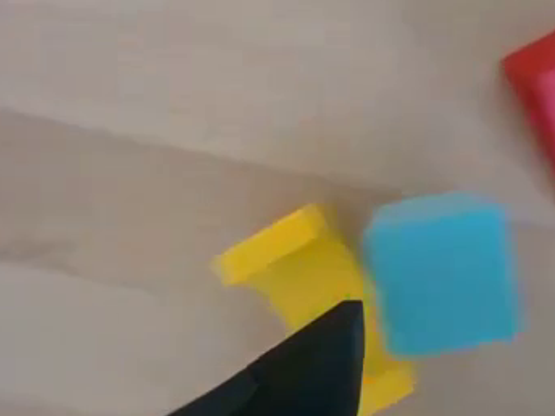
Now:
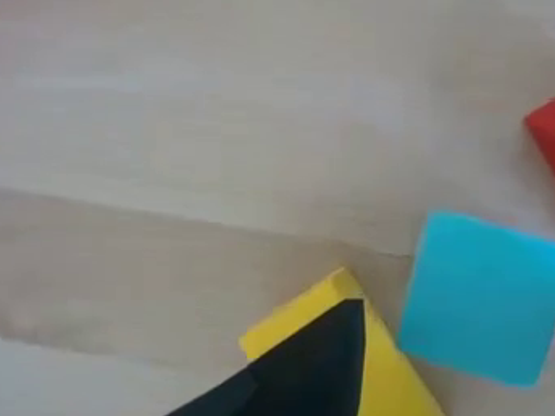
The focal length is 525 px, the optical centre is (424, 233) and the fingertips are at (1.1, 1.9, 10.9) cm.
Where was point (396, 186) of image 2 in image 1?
[370, 122]
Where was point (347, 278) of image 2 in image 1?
[319, 215]
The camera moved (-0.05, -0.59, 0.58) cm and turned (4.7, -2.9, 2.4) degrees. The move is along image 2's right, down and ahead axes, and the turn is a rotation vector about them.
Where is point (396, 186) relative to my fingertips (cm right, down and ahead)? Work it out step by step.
In image 1: (370, 122)
Lens distortion: small
Corrected for the turn = (370, 122) rotated by (-4.7, 2.9, -2.4) degrees = (394, 168)
Parallax in y = 168 − 186 = -18 px
Pixels from centre = 168 − 233 = -65 px
Depth = (focal length × move down − pixels from centre × move ahead) / parallax = (525 × (-0.59) − (-65) × 0.58) / (-18) = (-309.75 − (-37.7)) / (-18) = -272.05 / (-18) = 15.1 cm
Right of the camera = (x − centre x) × depth / focal length = (396 − 424) × 15.1 / 525 = -0.8 cm
Down from the camera = (y − centre y) × depth / focal length = (186 − 233) × 15.1 / 525 = -1.4 cm
From the fingertips = (right, down, depth) − fingertips = (-0.8, -1.4, 15.1) − (1.1, 1.9, 10.9) = (-1.9, -3.3, 4.2) cm
Would closing now pinch that exact spot? no
